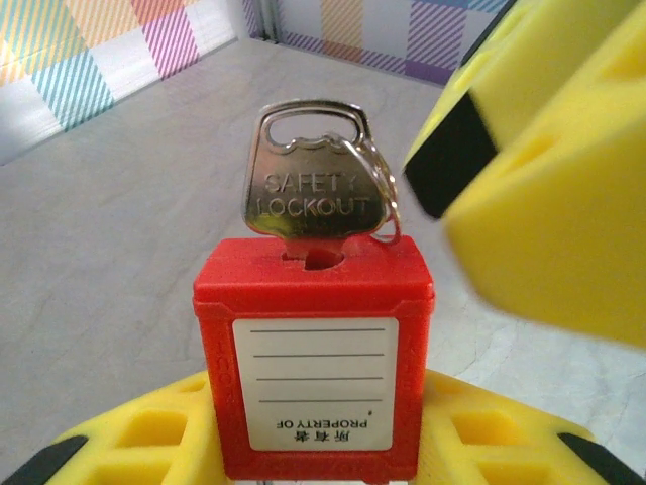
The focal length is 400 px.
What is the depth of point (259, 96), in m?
0.581
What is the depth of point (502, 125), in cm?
7.9
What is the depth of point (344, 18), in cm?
68.2
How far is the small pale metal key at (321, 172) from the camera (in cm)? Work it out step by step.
Real span ≈ 2.4 cm
Edges: (321, 100), (321, 251)
Span in pixels = 251 - 100 = 151 px
Distance = focal length × real span / span in pixels = 400 × 2.4 / 151 = 6.4 cm
